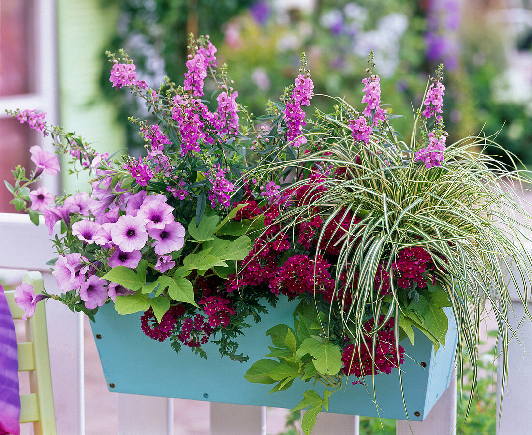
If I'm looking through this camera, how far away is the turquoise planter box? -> 1.37 m
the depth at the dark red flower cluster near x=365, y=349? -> 1.23 m
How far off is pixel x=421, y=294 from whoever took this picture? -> 1.22 m
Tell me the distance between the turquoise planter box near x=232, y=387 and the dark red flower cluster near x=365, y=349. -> 0.26 m
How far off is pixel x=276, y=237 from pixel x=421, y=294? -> 0.23 m
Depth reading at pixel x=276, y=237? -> 1.26 m
